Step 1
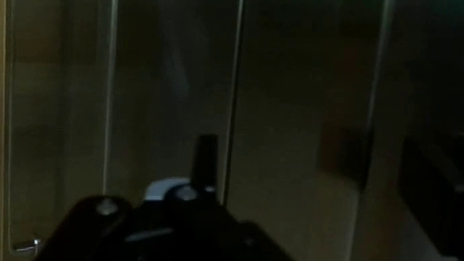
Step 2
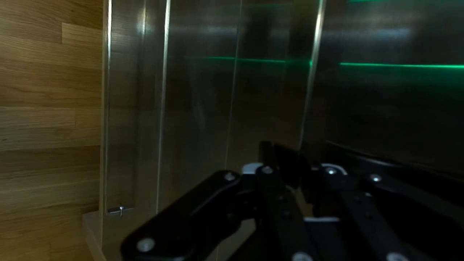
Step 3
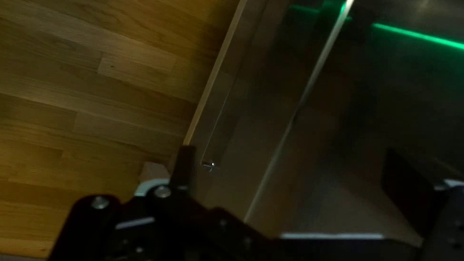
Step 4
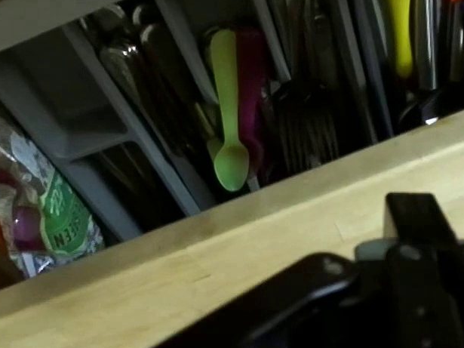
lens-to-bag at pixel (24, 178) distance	0.426 m.
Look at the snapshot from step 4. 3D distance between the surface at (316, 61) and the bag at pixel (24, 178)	0.238 m.
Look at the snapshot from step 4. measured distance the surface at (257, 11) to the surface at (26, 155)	0.200 m.
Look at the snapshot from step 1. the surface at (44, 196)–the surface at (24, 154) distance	0.050 m.
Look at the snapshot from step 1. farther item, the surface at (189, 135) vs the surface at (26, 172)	The surface at (26, 172).
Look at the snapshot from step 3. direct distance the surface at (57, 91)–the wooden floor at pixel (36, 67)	0.072 m.
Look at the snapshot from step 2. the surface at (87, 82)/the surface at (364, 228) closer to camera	The surface at (364, 228).
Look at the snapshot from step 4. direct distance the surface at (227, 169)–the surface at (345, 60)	0.144 m.
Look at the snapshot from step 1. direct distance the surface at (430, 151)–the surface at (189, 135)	0.157 m.
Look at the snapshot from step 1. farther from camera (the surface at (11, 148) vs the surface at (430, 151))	The surface at (11, 148).
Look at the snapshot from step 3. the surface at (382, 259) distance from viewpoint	0.090 m.
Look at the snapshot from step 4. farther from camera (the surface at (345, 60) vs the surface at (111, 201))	The surface at (111, 201).
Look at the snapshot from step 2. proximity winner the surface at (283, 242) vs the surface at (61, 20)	The surface at (283, 242).
